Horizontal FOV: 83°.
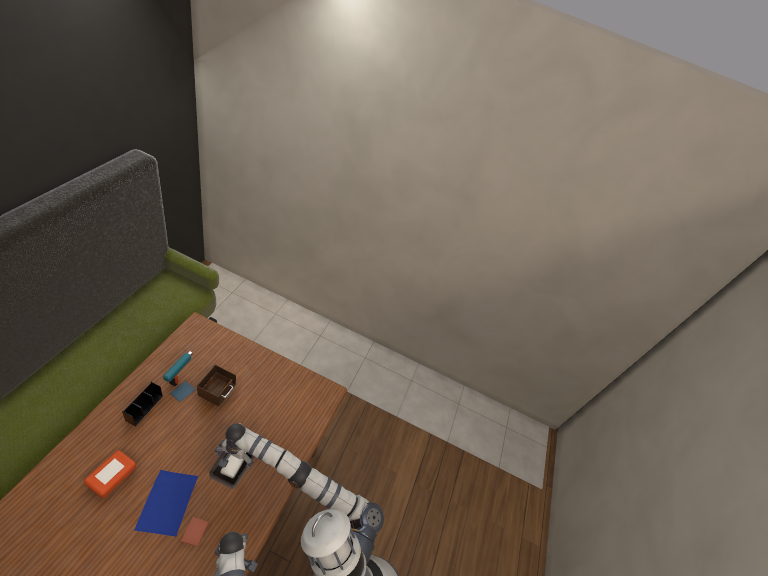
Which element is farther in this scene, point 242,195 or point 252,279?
point 252,279

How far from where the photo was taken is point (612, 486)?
2.304m

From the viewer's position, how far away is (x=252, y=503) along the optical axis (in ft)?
5.690

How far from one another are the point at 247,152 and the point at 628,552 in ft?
9.531

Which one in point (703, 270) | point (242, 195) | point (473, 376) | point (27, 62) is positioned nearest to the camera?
point (27, 62)

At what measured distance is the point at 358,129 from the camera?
7.644ft

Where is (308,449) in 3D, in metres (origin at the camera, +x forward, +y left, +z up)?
(1.935, 0.335, -0.716)

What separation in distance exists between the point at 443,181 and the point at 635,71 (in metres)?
0.954

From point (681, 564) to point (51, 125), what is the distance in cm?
308.1

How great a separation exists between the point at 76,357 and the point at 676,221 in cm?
303.7

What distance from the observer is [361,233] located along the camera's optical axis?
276.3cm

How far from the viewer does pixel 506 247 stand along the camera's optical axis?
244.5cm

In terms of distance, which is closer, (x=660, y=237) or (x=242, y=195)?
(x=660, y=237)

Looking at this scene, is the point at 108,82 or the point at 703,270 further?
the point at 703,270

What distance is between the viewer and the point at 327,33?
2.082m

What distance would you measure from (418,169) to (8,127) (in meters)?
1.761

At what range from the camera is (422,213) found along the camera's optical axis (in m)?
2.508

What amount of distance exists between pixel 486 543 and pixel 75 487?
7.020 ft

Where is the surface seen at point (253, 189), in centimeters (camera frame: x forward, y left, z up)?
(286.5, 85.7, 64.6)

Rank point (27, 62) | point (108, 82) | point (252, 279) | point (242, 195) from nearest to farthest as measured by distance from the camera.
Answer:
point (27, 62), point (108, 82), point (242, 195), point (252, 279)

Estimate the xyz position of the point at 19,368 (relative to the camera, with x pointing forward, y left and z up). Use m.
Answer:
(2.024, 1.690, -0.373)

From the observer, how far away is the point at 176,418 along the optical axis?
6.177 ft

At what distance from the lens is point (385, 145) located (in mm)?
2330
